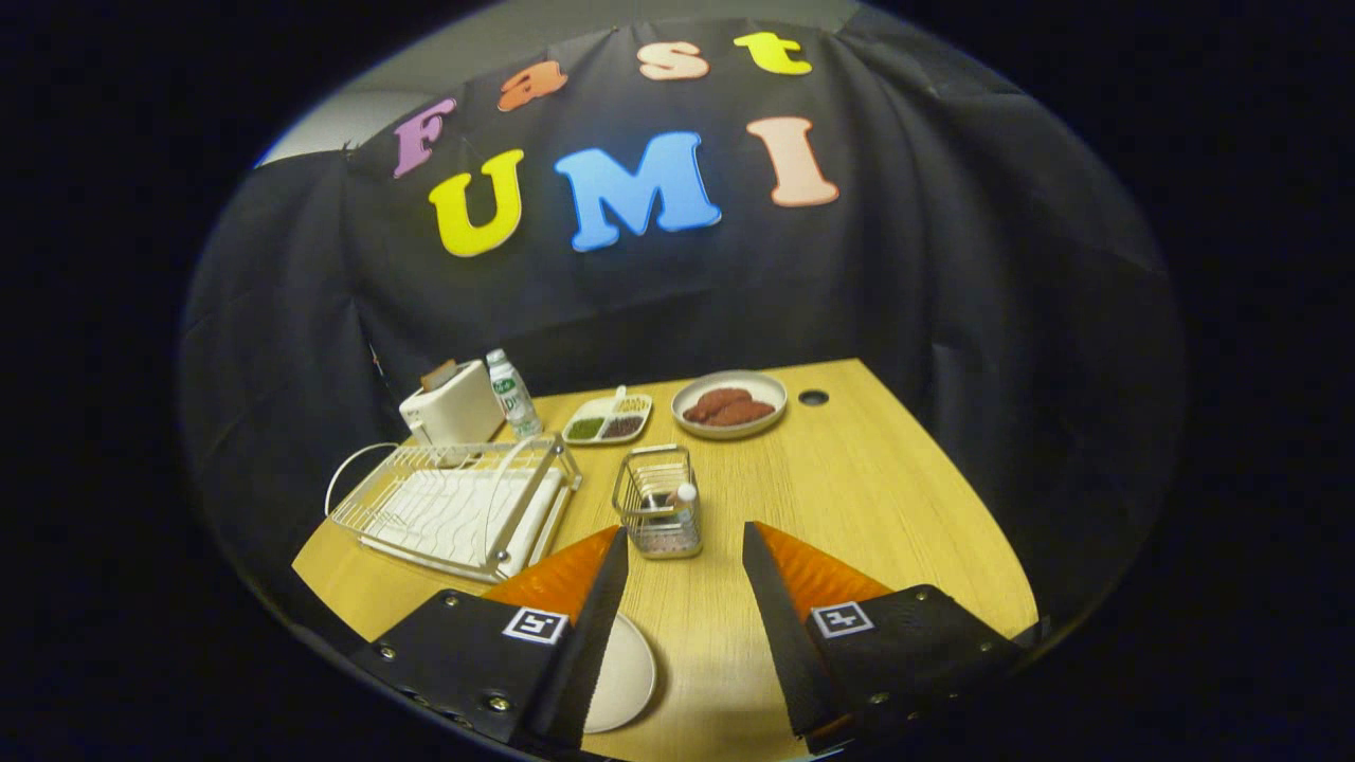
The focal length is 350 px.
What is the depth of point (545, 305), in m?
0.734
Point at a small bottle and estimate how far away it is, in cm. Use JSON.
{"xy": [510, 389], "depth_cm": 56.1}
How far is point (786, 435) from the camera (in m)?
0.501
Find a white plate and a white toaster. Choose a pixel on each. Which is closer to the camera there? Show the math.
White plate: pixel (764, 387), depth ≈ 62.2 cm
White toaster: pixel (453, 414), depth ≈ 52.0 cm
Depths: 52.0 < 62.2
Closer: white toaster
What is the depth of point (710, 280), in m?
0.702
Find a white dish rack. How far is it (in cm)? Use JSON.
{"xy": [458, 504], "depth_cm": 42.5}
